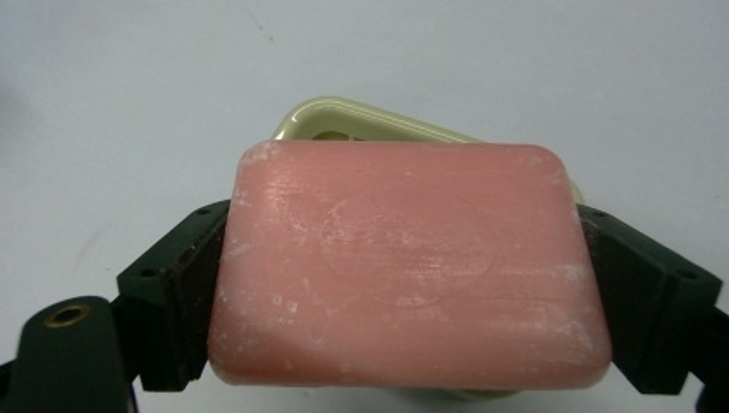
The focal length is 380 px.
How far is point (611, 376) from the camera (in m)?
0.135
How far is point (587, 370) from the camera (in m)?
0.064
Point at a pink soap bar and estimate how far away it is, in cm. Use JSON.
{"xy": [406, 279], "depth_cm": 6.8}
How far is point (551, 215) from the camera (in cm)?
7.5
